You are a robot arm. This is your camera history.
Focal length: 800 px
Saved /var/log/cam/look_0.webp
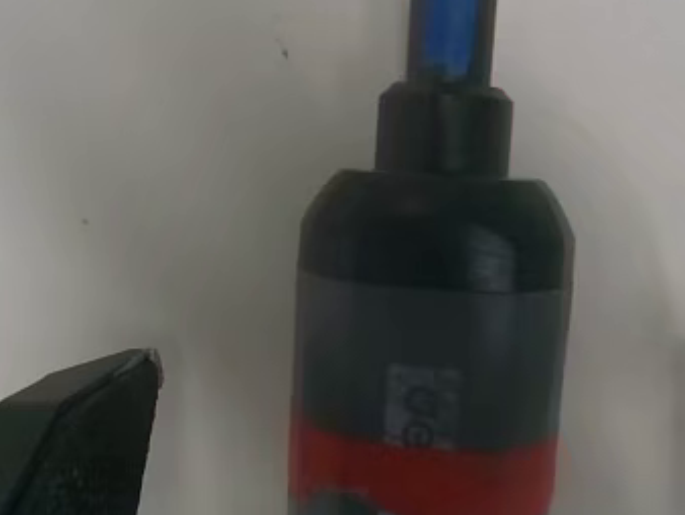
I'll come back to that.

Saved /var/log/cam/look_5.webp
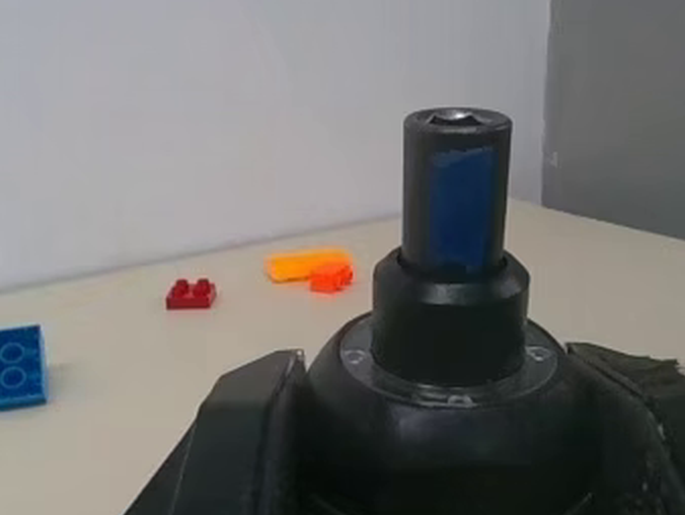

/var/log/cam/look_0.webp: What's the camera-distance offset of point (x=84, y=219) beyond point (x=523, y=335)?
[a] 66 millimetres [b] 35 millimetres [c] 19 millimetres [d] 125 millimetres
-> b
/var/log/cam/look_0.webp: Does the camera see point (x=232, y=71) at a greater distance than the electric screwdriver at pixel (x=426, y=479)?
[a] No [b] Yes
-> b
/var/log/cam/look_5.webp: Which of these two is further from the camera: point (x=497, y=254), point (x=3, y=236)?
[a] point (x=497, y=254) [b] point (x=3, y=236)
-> b
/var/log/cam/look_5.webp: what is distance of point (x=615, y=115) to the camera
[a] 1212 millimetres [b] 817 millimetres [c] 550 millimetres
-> b
